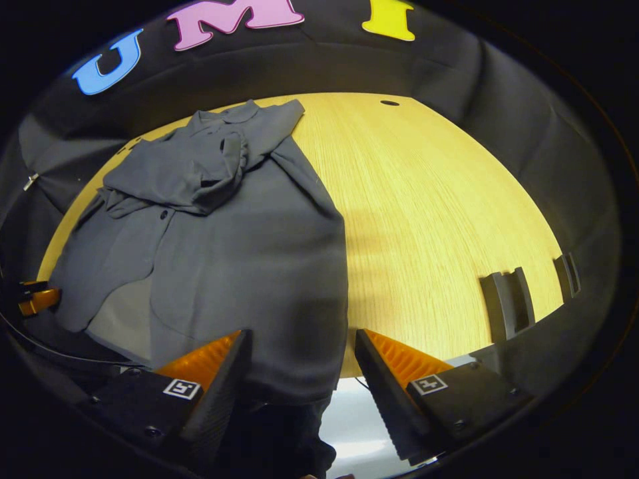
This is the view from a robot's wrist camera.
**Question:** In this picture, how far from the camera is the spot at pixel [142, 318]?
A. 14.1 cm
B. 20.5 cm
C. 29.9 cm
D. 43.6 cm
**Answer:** A. 14.1 cm

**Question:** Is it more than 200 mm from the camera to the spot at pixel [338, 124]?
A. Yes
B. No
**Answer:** A. Yes

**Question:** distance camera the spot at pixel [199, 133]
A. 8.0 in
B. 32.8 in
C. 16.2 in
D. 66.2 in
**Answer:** C. 16.2 in

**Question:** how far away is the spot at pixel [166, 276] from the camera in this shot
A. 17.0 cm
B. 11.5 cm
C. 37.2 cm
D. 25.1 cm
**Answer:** A. 17.0 cm

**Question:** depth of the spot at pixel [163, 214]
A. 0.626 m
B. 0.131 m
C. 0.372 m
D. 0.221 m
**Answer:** D. 0.221 m

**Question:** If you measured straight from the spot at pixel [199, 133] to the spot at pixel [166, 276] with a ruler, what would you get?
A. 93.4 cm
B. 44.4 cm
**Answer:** B. 44.4 cm

